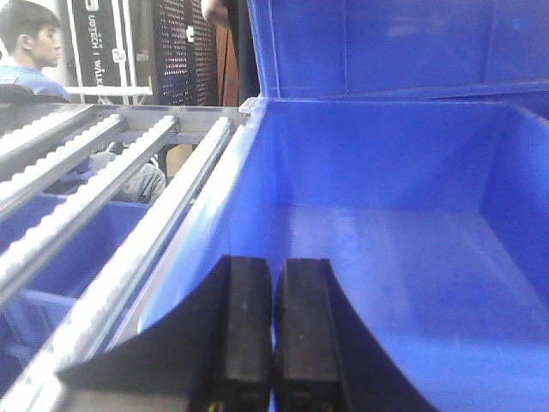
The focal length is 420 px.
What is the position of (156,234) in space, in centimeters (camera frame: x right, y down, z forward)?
(-15.4, 7.0, 61.4)

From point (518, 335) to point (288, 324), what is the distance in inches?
16.62

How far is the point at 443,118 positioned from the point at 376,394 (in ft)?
1.817

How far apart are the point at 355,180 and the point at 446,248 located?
15.3 centimetres

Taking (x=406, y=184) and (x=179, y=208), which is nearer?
(x=406, y=184)

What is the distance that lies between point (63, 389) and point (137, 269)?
51.2 centimetres

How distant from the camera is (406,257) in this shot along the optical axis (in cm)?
53.1

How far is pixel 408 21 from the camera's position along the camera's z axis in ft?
1.822

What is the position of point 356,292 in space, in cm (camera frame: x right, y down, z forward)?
(10.5, 11.9, 47.4)

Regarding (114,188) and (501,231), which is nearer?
(501,231)

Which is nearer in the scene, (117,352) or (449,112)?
(117,352)

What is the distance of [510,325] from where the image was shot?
16.67 inches

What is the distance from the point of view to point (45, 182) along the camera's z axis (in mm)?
811

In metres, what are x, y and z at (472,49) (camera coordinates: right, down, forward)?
(0.277, -0.181, 0.564)

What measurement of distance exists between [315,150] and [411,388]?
1.773 ft

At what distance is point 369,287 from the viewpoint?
479 millimetres

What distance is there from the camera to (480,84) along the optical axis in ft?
1.897

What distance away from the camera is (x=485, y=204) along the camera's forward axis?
600mm

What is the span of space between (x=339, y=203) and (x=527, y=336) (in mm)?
297

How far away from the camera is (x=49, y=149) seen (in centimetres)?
96.6

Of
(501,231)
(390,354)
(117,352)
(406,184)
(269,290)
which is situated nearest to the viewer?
(117,352)

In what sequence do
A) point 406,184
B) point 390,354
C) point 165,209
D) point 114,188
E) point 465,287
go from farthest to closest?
1. point 114,188
2. point 165,209
3. point 406,184
4. point 465,287
5. point 390,354

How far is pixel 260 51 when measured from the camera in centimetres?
59.8
